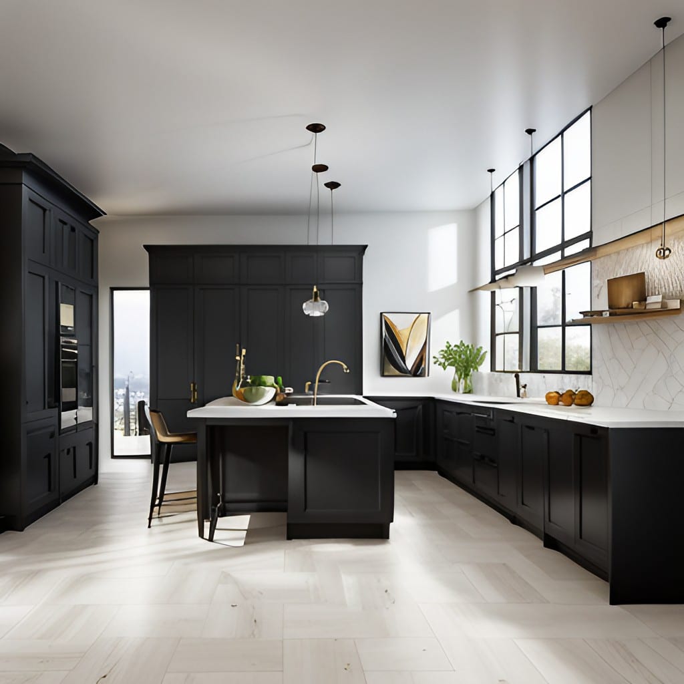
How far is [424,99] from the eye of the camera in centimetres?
418

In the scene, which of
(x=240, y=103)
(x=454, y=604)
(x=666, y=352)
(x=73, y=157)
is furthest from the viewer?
(x=73, y=157)

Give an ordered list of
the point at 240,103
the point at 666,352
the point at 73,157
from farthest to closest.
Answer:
the point at 73,157, the point at 240,103, the point at 666,352

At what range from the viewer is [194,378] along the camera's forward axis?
6.90m

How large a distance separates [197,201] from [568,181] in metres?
3.97

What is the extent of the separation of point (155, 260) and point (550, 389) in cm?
460

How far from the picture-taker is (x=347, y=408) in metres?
3.97

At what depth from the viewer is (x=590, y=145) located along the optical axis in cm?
444

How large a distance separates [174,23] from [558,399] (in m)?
3.47

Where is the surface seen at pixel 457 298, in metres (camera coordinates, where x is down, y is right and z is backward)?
(-0.53, 1.42, -7.31)

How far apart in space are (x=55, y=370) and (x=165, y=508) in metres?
1.44

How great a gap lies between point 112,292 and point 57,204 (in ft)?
8.31

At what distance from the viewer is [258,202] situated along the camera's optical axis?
268 inches

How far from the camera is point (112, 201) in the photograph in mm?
6688

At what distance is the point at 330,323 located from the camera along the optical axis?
22.7 feet

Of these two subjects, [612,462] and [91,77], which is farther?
[91,77]

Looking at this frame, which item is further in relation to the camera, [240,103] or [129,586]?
[240,103]

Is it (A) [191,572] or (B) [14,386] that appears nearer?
(A) [191,572]

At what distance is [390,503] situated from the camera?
3867 millimetres

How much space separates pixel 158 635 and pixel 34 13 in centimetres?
311

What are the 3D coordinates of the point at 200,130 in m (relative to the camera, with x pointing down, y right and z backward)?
(-1.67, -1.12, -4.68)

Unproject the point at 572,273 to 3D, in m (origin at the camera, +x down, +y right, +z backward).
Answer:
(-0.56, 1.87, -4.82)

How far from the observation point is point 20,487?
4156mm
